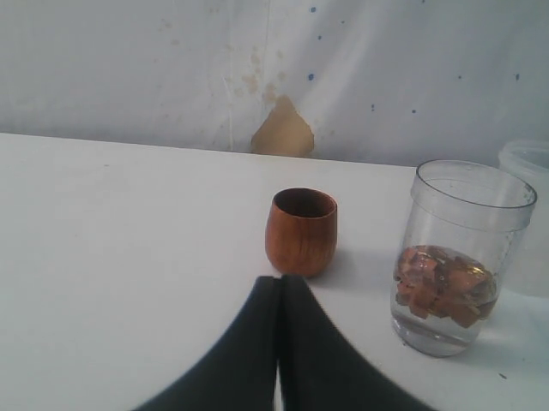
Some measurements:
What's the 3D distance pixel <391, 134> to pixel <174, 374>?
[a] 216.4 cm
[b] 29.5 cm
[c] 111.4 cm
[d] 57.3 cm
[d]
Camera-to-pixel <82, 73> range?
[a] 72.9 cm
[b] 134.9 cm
[a]
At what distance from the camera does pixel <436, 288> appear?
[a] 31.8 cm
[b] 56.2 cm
[a]
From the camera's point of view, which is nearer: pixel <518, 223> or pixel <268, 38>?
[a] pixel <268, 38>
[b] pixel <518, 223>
[b]
